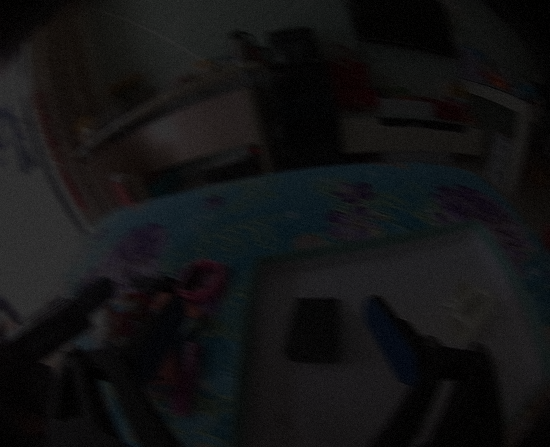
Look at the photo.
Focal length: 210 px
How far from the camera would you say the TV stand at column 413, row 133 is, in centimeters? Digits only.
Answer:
101.1
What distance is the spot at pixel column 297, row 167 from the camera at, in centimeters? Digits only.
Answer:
124.5
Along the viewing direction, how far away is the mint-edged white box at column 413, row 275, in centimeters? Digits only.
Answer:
18.6
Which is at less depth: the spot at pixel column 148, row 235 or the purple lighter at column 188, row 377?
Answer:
purple lighter at column 188, row 377
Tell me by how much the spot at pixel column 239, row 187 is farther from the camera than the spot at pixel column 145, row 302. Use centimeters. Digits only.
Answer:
18.2
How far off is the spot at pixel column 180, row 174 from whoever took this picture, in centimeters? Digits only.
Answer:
167.8
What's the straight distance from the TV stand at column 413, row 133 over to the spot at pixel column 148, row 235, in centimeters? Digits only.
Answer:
146.4
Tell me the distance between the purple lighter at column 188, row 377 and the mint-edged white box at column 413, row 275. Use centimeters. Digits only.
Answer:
24.6
